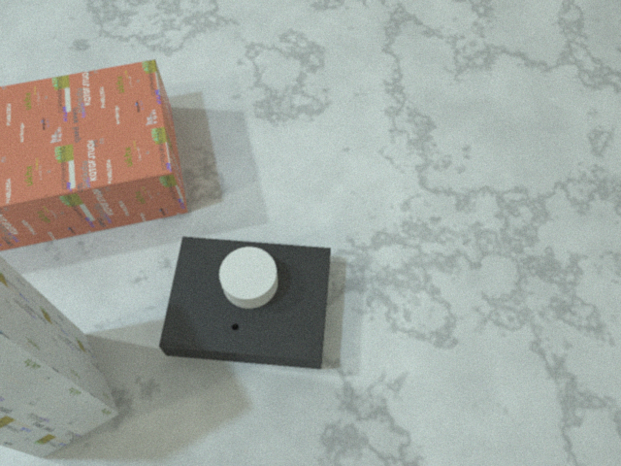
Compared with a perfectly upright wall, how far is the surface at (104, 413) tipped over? around 0°
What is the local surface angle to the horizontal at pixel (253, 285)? around 0°
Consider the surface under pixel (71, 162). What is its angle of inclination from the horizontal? around 0°
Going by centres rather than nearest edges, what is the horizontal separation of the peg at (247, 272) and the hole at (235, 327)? around 3 cm
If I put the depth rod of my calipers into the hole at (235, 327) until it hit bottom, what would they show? around 1 cm
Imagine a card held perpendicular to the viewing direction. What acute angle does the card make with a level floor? around 28°
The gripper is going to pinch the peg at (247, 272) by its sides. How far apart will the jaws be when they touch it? around 4 cm
